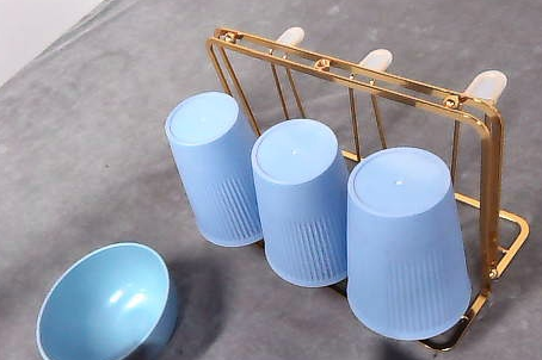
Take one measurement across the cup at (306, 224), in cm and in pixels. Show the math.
Actual size ≈ 12.6 cm
Opposite edges: (293, 119), (315, 286)
Apparent size = √((315 - 293)² + (286 - 119)²) = 168 px
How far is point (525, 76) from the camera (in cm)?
51.4
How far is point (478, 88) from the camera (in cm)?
32.5
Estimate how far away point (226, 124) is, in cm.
38.2
